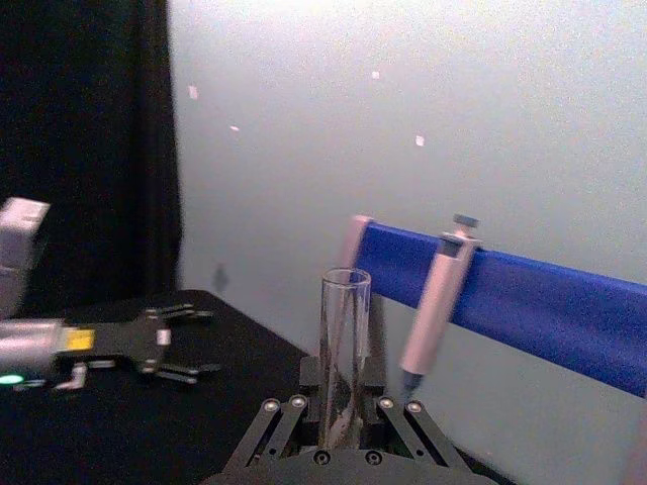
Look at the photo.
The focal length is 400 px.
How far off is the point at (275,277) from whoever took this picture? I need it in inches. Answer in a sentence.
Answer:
The point at (275,277) has a depth from the camera of 29.4 inches.
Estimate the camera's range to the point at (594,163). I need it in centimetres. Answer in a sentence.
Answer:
Along the camera's viewing axis, the point at (594,163) is 36.0 centimetres out.
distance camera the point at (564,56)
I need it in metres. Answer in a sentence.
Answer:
The distance from the camera to the point at (564,56) is 0.370 metres.
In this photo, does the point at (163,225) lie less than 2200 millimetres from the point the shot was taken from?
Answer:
yep
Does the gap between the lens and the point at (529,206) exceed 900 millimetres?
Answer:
nope
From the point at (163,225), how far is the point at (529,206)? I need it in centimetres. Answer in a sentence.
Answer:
The Euclidean distance from the point at (163,225) to the point at (529,206) measures 84.1 centimetres.
